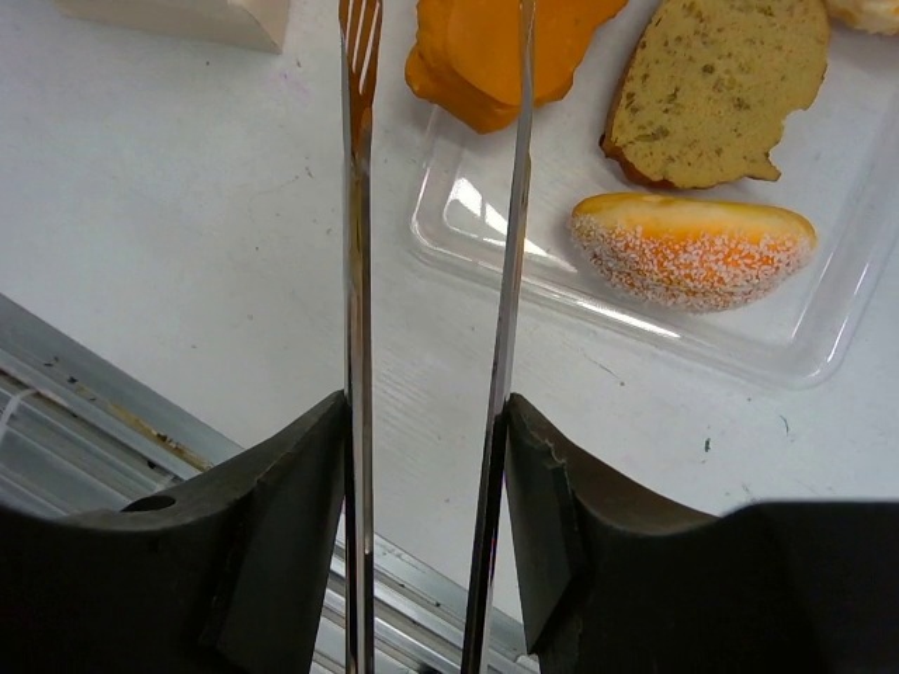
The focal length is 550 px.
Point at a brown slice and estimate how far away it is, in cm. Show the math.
Location: (717, 76)
Edge pixels: (615, 94), (816, 94)
Apparent size = 816 − 615 = 201 px
True size ≈ 9.7 cm
Depth = focal length × true size / apparent size = 550 × 9.7 / 201 = 26.5 cm
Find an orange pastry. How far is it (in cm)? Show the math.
Location: (694, 256)
Edge pixels: (577, 243), (802, 266)
Apparent size = √((802 − 577)² + (266 − 243)²) = 226 px
True size ≈ 10.2 cm
Depth = focal length × true size / apparent size = 550 × 10.2 / 226 = 24.8 cm
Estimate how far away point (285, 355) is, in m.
0.315
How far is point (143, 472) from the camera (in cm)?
32.8
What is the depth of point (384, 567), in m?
0.335
